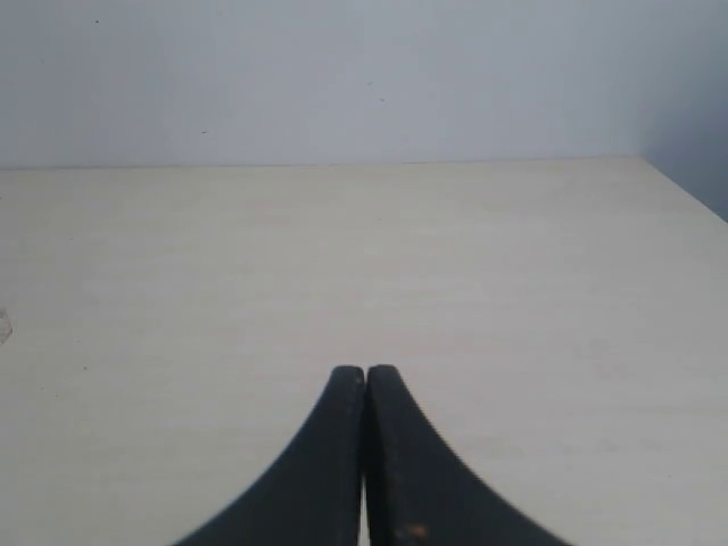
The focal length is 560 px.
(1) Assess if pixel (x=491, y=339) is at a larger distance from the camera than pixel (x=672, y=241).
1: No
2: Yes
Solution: 1
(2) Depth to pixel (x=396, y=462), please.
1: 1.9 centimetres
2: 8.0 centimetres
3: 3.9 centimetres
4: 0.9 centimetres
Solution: 2
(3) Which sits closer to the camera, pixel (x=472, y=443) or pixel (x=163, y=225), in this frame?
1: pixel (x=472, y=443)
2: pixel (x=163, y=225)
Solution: 1
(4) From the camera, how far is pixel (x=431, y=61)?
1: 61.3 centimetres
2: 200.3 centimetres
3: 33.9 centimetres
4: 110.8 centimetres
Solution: 1
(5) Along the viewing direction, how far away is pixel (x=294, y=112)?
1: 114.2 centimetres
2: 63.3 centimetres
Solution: 2
